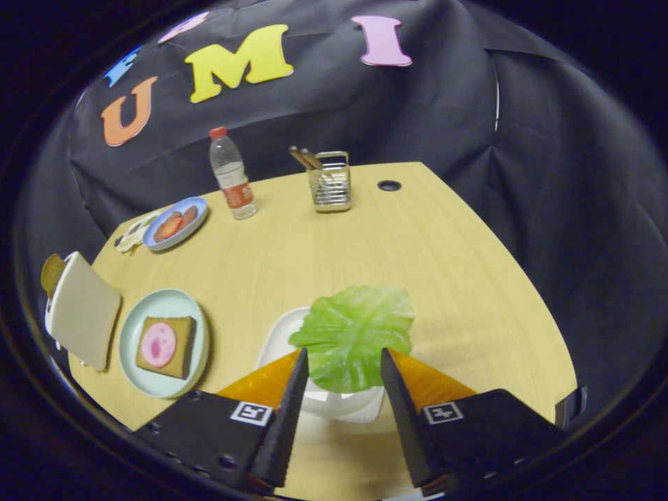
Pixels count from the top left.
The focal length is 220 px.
1. The white tray located at (278,334) or pixel (458,376): which one is nearer the camera?
Pixel (458,376).
2. Pixel (406,288) or pixel (420,223): which one is nearer the camera?
Pixel (406,288).
3. Pixel (373,410) or pixel (273,138): which one is nearer the camera?
Pixel (373,410).
4. Pixel (462,367) or pixel (322,203): which one is nearer the camera?
Pixel (462,367).
5. how far is pixel (322,203) from the white tray located at (278,334) in real life
I need it in mm.
About 288 millimetres.
